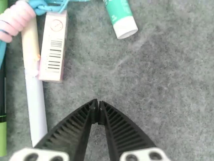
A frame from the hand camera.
### length the eraser seen at (53, 50) please
Measure in cm.
6.4 cm

### Width across the eraser seen at (53, 50), please. Measure in cm.
2.0 cm

